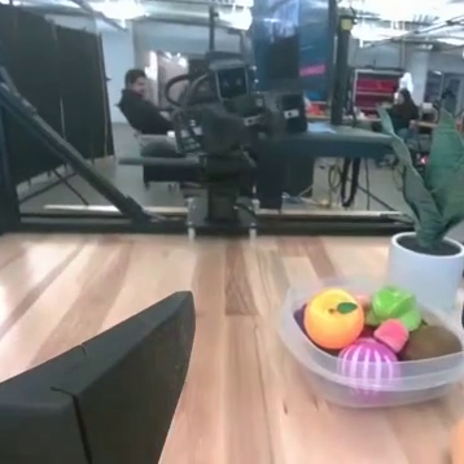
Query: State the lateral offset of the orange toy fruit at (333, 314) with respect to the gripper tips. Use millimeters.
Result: Right by 25 millimeters.
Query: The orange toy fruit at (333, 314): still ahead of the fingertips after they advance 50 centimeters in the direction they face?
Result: No.
